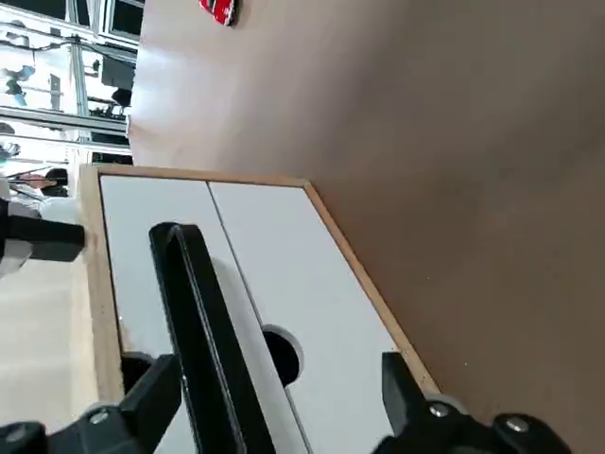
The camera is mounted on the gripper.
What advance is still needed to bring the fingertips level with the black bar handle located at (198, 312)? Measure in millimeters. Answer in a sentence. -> Depth-wise, along the approach, the black bar handle located at (198, 312) lies in front of the fingers by 42 millimeters.
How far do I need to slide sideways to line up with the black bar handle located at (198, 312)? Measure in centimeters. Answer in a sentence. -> Lining my fingers up with the black bar handle located at (198, 312) takes a sideways move of 4.9 centimeters to the left.
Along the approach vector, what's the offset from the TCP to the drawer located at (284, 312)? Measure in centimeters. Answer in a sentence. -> Along the gripper's pointing direction, the drawer located at (284, 312) lies ahead of the fingertips by 9.2 centimeters.
